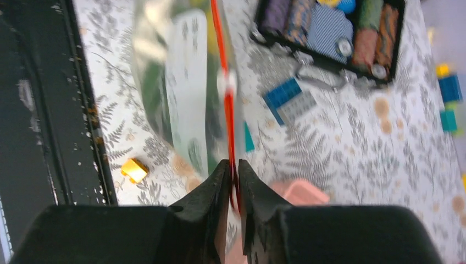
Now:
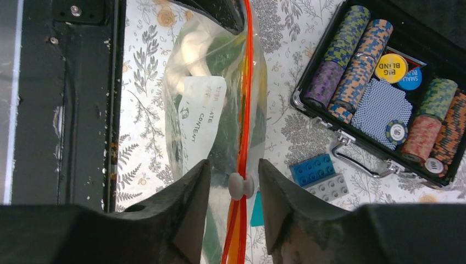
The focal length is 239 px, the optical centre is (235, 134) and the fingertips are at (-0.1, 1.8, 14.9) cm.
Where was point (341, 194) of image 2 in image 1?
[311, 108]
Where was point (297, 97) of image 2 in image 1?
[255, 29]
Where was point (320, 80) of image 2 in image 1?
[272, 10]
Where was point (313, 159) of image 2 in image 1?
[281, 84]
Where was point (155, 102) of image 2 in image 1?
[122, 59]
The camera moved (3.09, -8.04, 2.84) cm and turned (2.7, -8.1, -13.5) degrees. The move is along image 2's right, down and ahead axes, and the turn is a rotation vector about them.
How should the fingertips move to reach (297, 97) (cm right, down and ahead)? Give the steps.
Same point in image 1: (255, 29)
Lens distortion: small
Without the rotation = (255, 29) rotated by (-2.7, 8.1, 13.5) degrees = (312, 51)
Shift in y = 51 − 97 = -46 px
Pixels from centre = 51 − 134 = -83 px
Depth = (focal length × move down − pixels from centre × move ahead) ÷ shift = (239 × (-8.04) − (-83) × 2.84) ÷ (-46) = (-1921.56 − (-235.72)) ÷ (-46) = -1685.84 ÷ (-46) = 36.6 cm
Right of the camera ≈ 9.6 cm
Down from the camera ≈ -5.8 cm
From the fingertips = (right, down, depth) − fingertips = (9.6, -5.8, 36.6) − (-0.1, 1.8, 14.9) = (9.7, -7.6, 21.7) cm
If I closed now, would that point be between the fingertips? no
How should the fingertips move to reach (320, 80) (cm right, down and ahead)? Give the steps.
Same point in image 1: (272, 10)
Lens distortion: small
Without the rotation = (272, 10) rotated by (-2.7, 8.1, 13.5) degrees = (334, 35)
Shift in y = 35 − 80 = -45 px
Pixels from centre = 35 − 134 = -99 px
Depth = (focal length × move down − pixels from centre × move ahead) ÷ shift = (239 × (-8.04) − (-99) × 2.84) ÷ (-45) = (-1921.56 − (-281.16)) ÷ (-45) = -1640.4 ÷ (-45) = 36.5 cm
Right of the camera ≈ 13.1 cm
Down from the camera ≈ -8.3 cm
From the fingertips = (right, down, depth) − fingertips = (13.1, -8.3, 36.5) − (-0.1, 1.8, 14.9) = (13.2, -10.1, 21.6) cm
If I closed now, would that point be between the fingertips? no
